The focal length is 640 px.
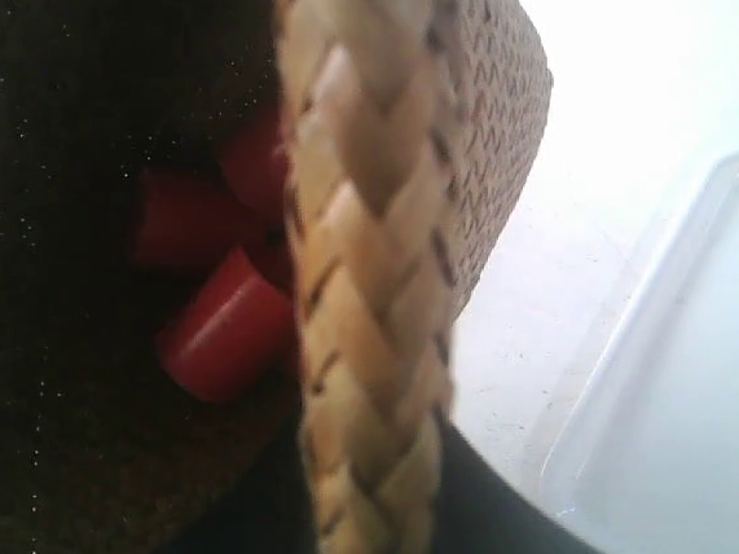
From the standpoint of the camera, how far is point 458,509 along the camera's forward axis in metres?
0.07

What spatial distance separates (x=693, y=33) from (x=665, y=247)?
0.17m

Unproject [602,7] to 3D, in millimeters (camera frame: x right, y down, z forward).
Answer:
(169, -196, 465)

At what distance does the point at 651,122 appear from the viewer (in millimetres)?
419

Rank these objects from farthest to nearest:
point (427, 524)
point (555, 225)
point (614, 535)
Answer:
point (555, 225)
point (614, 535)
point (427, 524)

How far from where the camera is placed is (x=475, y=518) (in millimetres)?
72

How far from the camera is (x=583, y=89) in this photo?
0.44 m

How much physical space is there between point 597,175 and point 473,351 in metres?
0.14

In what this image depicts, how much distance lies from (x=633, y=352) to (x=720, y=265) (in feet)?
0.24

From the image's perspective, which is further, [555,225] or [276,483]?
[555,225]

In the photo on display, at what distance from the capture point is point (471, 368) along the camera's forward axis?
0.37 metres

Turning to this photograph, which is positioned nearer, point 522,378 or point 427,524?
point 427,524

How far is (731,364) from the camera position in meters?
0.35

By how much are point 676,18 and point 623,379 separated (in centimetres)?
26.6

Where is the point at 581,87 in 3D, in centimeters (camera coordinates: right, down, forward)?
(14.6, -13.0, 44.0)

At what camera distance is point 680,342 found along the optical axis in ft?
1.18

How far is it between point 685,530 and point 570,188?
202mm

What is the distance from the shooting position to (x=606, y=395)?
1.164 ft

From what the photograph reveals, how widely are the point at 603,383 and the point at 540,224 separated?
0.344ft

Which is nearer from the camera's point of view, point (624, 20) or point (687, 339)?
point (687, 339)

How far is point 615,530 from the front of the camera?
32.7 centimetres

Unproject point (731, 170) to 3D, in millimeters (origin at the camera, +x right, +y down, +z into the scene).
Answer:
(221, -65, 395)

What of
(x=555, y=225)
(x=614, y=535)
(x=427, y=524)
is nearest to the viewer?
(x=427, y=524)
